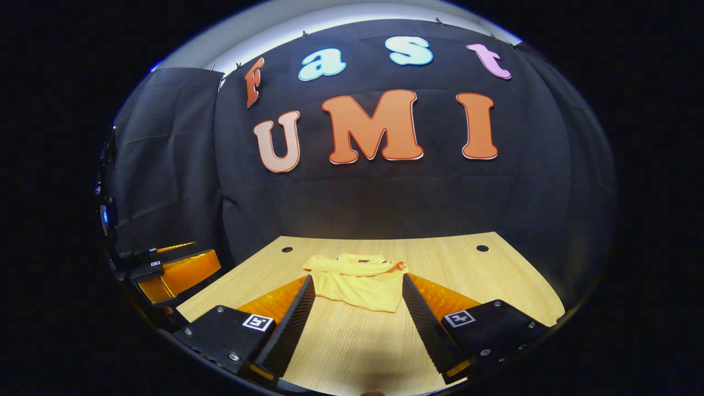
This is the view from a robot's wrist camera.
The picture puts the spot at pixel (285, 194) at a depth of 790 millimeters.
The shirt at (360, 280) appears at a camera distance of 459 millimeters.
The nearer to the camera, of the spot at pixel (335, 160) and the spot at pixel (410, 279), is the spot at pixel (410, 279).
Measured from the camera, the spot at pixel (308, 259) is 615 millimeters away.
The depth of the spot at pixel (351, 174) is 682 millimeters.
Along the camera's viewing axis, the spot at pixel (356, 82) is 527 millimeters out.
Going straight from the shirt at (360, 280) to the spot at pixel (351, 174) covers 441 millimeters.
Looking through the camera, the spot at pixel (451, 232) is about 685 millimeters away.
